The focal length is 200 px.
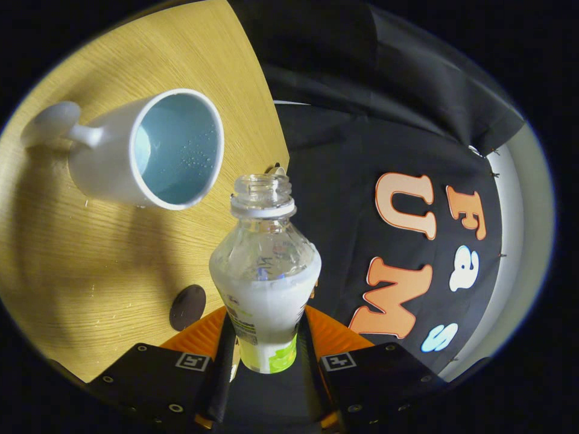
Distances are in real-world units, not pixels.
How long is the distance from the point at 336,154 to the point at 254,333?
0.914 metres

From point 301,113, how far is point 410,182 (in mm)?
698

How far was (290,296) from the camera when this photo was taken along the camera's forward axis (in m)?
0.084

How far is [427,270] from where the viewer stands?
64.6 centimetres

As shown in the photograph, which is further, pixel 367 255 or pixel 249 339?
pixel 367 255

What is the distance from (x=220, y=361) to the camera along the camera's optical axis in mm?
65

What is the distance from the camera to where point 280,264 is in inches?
3.32

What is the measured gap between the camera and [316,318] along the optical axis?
11.4 cm

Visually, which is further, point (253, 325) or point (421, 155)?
point (421, 155)

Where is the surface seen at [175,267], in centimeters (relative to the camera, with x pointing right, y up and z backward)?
(-15.3, -7.8, -22.9)

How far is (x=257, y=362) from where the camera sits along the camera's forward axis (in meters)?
0.117

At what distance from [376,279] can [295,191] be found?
0.516m

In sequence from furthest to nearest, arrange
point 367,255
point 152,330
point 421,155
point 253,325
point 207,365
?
point 421,155
point 367,255
point 152,330
point 253,325
point 207,365

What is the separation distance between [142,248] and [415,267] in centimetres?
85.0

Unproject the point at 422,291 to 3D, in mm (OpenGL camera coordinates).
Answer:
(558, -335, -619)

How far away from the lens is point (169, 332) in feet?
0.683

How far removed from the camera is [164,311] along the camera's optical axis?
20.3cm
